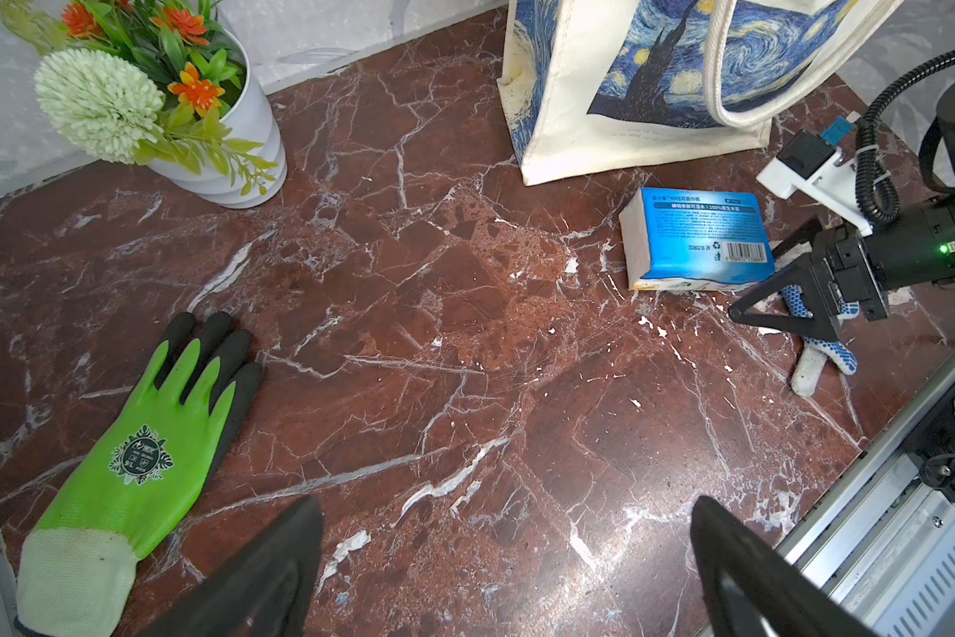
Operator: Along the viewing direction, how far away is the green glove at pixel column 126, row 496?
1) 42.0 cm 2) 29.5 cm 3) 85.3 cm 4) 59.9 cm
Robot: 2) 29.5 cm
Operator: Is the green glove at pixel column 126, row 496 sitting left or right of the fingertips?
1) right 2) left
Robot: 2) left
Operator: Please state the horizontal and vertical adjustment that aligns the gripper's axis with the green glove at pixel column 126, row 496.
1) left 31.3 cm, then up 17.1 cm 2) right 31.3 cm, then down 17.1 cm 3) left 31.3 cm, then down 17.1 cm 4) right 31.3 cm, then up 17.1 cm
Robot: 3) left 31.3 cm, then down 17.1 cm
